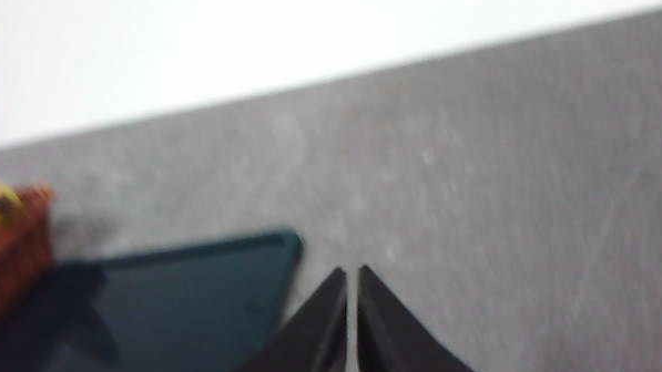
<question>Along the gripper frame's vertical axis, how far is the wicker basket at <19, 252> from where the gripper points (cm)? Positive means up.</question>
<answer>-16.7</answer>
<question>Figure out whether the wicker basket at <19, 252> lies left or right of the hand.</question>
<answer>left</answer>
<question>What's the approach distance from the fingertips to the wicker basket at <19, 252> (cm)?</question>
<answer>28.9</answer>
